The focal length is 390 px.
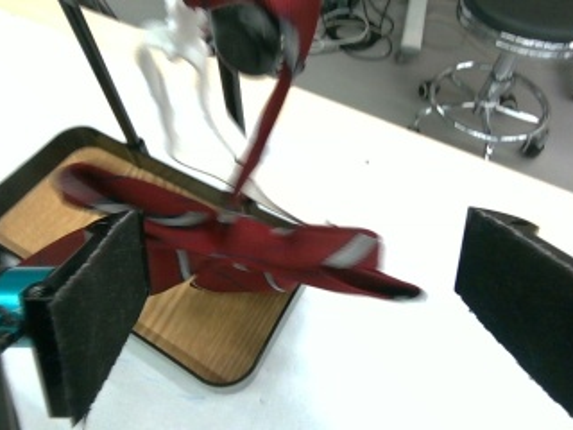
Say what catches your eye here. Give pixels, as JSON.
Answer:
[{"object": "red striped bow tie", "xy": [258, 242]}]

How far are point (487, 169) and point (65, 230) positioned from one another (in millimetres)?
323

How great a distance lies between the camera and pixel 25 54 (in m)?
0.355

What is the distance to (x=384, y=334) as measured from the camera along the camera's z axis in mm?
227

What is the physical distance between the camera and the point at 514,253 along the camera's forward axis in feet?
0.270

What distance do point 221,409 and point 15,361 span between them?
4.68 inches

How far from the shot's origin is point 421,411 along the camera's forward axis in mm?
206

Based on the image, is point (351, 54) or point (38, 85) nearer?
point (38, 85)

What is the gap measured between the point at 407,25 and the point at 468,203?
4.402 feet

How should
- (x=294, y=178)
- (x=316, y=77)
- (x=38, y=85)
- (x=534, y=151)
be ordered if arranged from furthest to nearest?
1. (x=316, y=77)
2. (x=534, y=151)
3. (x=38, y=85)
4. (x=294, y=178)

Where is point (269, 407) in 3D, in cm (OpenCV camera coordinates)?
(-0.9, 10.0, 20.2)

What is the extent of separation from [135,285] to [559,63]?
1742mm

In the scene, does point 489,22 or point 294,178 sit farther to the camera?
point 489,22

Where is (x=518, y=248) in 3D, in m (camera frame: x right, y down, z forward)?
(0.046, 0.007, 0.081)

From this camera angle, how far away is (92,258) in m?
0.070

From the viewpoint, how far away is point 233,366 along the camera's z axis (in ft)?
0.669

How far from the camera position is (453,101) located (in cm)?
122.7

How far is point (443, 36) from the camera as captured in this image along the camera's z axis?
1491 mm
